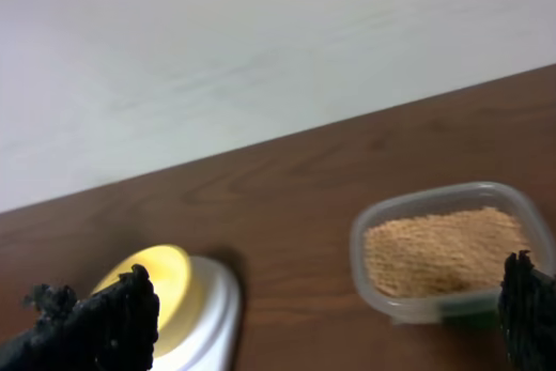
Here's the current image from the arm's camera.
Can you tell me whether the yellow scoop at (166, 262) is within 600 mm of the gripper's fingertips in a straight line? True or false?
True
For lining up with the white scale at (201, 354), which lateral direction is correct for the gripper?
Left
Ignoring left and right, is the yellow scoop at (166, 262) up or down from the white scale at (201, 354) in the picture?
Up
